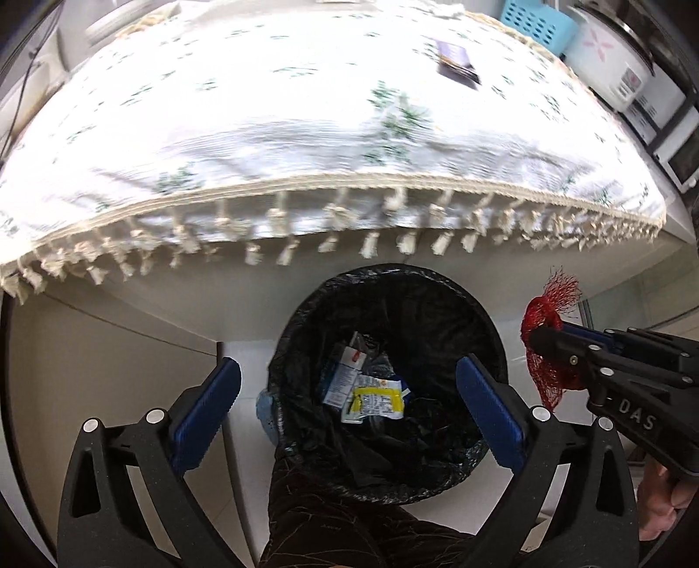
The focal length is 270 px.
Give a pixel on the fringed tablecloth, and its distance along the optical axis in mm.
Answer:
(305, 130), 101 mm

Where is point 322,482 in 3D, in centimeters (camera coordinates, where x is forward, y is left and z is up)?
(22.6, 2.5, -20.2)

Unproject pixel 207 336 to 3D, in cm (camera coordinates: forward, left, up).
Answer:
(68.4, 39.7, -14.0)

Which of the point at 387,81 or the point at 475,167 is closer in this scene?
the point at 387,81

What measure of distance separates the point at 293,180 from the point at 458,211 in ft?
0.35

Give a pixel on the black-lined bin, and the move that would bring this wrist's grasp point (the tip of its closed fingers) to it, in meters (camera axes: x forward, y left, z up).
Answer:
[430, 335], offset (0.272, -0.130, -0.040)

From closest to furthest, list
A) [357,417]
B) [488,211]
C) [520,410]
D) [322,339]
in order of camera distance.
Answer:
[520,410] < [488,211] < [322,339] < [357,417]

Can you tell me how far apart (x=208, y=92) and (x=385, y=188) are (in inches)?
4.21

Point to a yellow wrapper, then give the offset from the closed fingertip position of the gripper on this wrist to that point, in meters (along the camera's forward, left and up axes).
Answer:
(375,400), offset (0.305, -0.050, -0.161)

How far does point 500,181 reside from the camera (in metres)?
0.13

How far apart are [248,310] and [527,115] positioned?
466 millimetres

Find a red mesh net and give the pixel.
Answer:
(545, 315)

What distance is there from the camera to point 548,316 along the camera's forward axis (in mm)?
136

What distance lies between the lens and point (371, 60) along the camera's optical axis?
11.1 cm

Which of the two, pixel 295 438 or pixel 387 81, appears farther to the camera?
pixel 295 438

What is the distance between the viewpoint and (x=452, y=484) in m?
0.23

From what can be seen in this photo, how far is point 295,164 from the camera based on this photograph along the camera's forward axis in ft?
0.37

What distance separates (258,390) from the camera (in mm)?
828

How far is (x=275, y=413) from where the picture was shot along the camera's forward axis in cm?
24.6

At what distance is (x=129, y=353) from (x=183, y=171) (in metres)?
0.40

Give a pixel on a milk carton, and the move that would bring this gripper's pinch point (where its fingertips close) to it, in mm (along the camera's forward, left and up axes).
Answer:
[343,378], offset (318, 5, -122)

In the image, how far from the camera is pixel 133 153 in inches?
3.46
